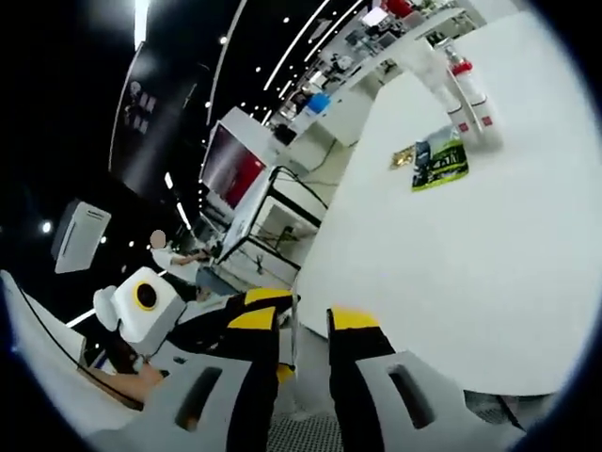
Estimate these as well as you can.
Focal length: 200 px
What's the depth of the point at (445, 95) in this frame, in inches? 7.1
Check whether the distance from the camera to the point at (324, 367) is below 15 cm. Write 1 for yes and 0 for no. 0
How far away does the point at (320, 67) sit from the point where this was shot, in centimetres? 416.5
